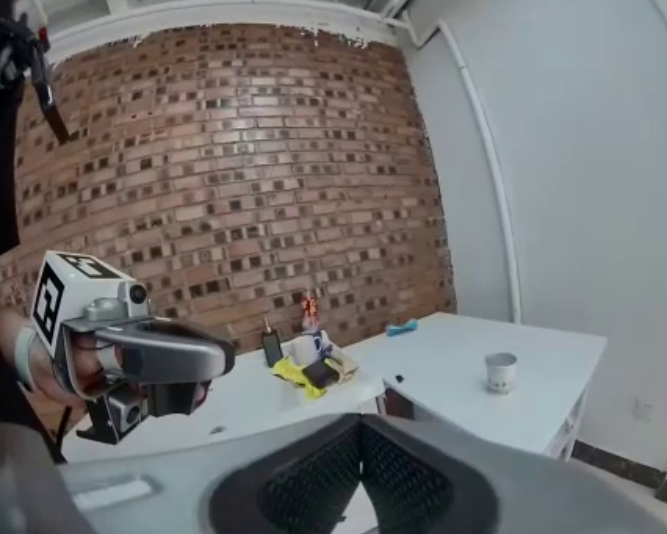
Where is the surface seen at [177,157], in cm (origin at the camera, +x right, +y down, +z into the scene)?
(-64.3, -45.7, 87.0)

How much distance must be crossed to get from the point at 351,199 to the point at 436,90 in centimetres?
87.2

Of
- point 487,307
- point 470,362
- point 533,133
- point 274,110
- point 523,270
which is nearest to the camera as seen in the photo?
point 470,362

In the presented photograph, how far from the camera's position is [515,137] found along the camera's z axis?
81.4 cm

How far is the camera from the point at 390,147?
1211mm

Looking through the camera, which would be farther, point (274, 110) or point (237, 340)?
point (274, 110)

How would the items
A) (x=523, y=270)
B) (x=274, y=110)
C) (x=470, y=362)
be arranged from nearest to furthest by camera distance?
1. (x=470, y=362)
2. (x=523, y=270)
3. (x=274, y=110)

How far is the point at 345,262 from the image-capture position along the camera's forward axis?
1.096 metres

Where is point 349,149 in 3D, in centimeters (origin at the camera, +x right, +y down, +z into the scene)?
(7.2, -58.5, 112.8)

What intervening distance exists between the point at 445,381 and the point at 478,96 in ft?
4.252

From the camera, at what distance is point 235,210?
3.096ft

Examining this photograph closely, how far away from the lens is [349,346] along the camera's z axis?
38.55 inches

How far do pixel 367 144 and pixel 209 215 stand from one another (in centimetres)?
82.4

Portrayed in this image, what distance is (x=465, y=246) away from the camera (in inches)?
47.25

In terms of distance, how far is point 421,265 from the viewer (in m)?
1.246

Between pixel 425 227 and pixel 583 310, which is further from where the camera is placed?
pixel 425 227

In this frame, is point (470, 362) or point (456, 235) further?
point (456, 235)

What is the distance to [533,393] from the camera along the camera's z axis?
1.235 feet

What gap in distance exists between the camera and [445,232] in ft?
4.302

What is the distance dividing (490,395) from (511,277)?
74.4 centimetres

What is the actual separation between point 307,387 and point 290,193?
0.784 m

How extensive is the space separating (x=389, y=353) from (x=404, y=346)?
71 millimetres

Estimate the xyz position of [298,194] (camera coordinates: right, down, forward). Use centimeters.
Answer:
(-15.7, -31.6, 103.4)
